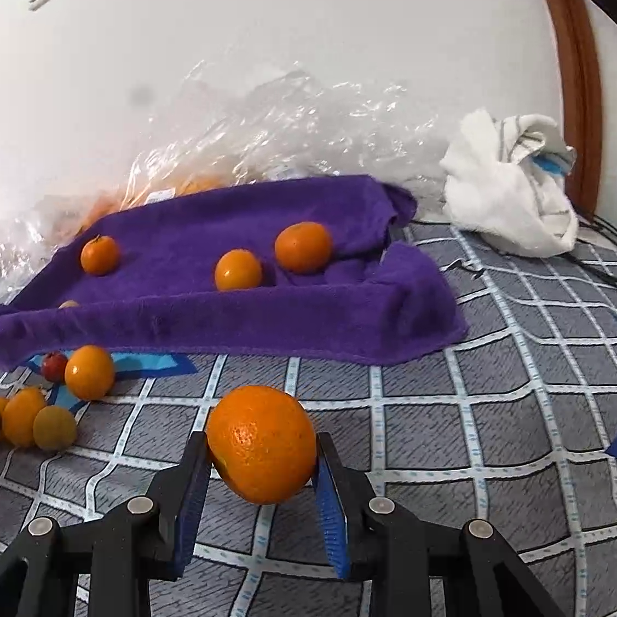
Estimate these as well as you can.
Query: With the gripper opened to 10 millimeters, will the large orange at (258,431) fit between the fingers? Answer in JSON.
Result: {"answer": false}
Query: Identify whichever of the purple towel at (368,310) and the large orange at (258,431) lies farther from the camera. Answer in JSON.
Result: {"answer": "purple towel"}
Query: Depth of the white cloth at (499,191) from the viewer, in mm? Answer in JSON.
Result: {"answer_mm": 188}
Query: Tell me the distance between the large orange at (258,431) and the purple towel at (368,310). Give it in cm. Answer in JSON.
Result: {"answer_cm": 9.2}
